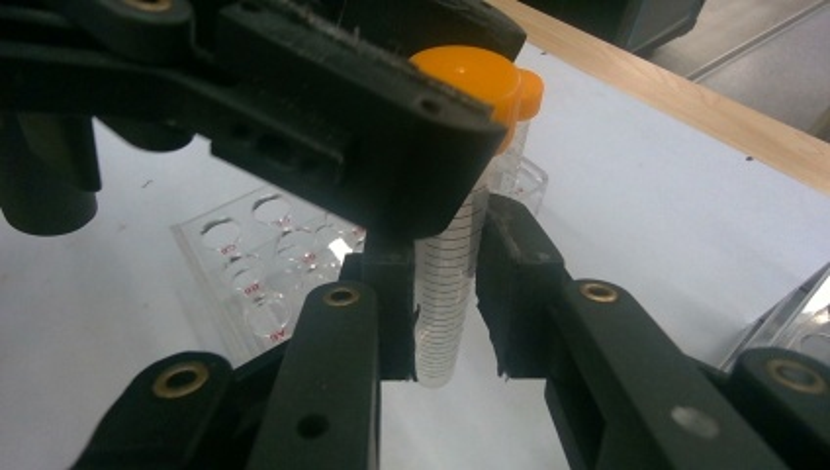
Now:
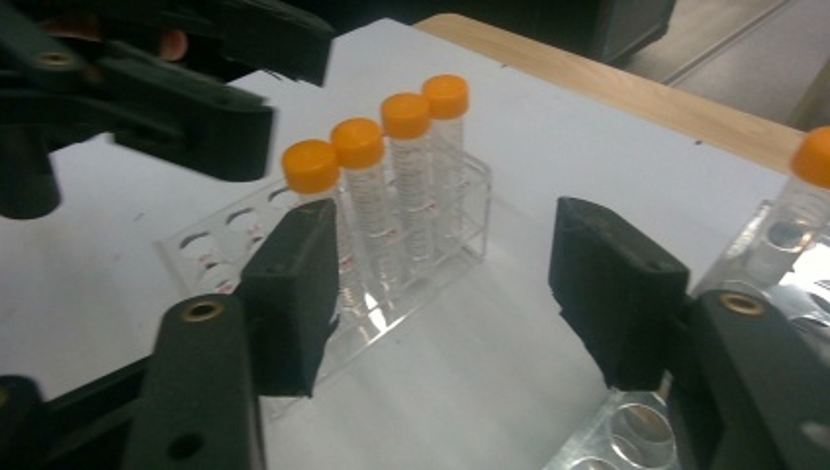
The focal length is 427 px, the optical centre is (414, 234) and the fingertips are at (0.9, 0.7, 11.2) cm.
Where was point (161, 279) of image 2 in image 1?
[178, 264]
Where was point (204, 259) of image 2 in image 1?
[227, 250]
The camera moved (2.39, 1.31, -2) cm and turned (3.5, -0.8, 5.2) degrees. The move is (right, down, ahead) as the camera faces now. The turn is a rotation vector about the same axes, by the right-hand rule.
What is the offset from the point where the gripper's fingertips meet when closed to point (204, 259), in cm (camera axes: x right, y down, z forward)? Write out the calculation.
Same point in image 1: (227, 250)
Lens distortion: small
With the camera's turn undone = (227, 250) rotated by (-3.5, 0.8, -5.2) degrees = (236, 293)
Parallax in y = 293 - 259 = 34 px
Pixels from centre = 293 - 234 = 59 px
Depth = (focal length * move down - pixels from centre * move ahead) / parallax = (427 * 1.31 - 59 * (-2)) / 34 = (559.37 - (-118)) / 34 = 677.37 / 34 = 19.9 cm
Right of the camera = (x - centre x) * depth / focal length = (204 - 414) * 19.9 / 427 = -9.8 cm
Down from the camera = (y - centre y) * depth / focal length = (259 - 234) * 19.9 / 427 = 1.2 cm
Offset = (right, down, depth) - fingertips = (-9.8, 1.2, 19.9) - (0.9, 0.7, 11.2) = (-10.7, 0.5, 8.7) cm
Between the fingers? no
